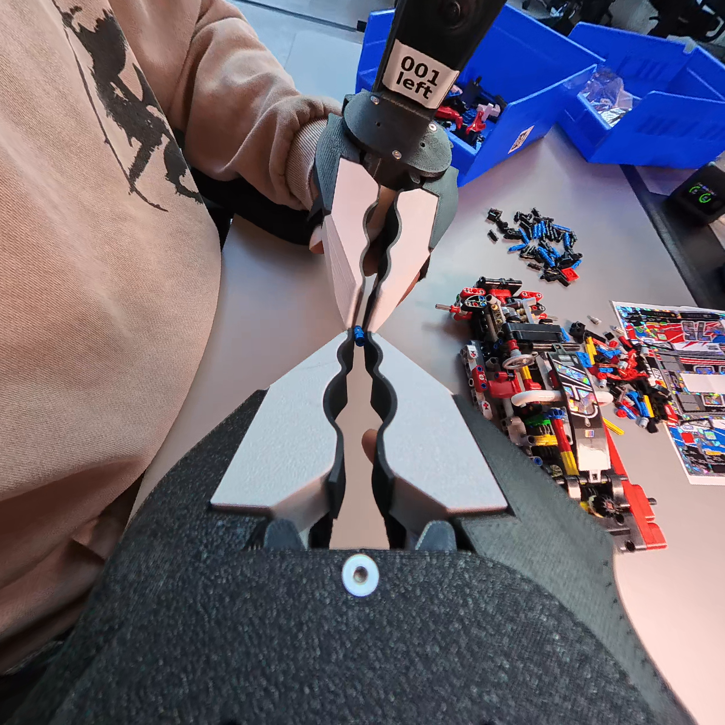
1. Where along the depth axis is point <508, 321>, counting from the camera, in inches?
10.2 in.
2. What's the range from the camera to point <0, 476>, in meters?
0.134 m.
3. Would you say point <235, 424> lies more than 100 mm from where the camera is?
No.
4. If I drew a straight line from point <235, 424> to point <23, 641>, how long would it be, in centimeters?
26.2 cm.
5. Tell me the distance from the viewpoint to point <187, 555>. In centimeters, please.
5.6 cm.
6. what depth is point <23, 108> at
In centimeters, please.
15.1 cm.
